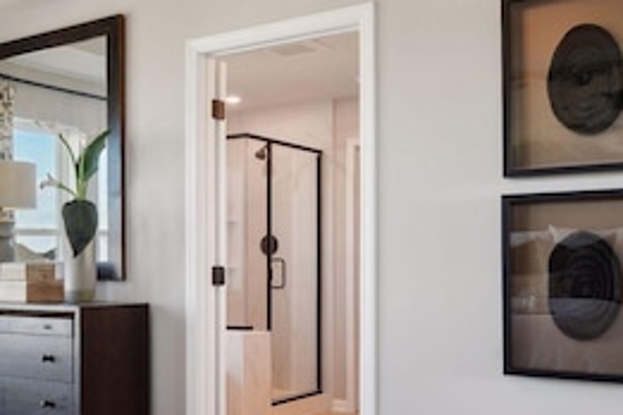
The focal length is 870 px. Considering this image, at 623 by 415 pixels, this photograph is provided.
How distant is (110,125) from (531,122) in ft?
6.25

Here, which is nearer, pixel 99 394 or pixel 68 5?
pixel 99 394

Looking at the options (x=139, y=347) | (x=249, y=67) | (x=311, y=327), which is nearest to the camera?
(x=139, y=347)

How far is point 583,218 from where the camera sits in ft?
9.30

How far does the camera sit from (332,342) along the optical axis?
6757 mm

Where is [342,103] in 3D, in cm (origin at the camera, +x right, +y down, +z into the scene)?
(22, -79, 692)

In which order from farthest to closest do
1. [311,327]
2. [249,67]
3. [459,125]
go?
[311,327] > [249,67] > [459,125]

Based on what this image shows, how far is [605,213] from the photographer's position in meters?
2.80

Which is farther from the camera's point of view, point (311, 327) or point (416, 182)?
point (311, 327)

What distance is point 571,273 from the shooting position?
2839 millimetres

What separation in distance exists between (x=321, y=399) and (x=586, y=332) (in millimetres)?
4070

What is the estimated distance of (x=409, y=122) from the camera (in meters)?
3.20

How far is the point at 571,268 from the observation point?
112 inches

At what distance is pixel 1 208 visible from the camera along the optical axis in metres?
4.25

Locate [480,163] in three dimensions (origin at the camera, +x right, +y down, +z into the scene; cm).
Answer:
(56, -14, 304)

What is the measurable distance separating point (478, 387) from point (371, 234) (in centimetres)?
66

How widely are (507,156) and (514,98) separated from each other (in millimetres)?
189

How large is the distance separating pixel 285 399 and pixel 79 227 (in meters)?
2.96

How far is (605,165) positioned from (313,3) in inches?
50.4

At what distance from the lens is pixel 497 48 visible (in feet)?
9.98

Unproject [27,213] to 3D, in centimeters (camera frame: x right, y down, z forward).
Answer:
(-148, 3, 440)

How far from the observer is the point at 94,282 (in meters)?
3.88

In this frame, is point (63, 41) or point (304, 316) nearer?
point (63, 41)
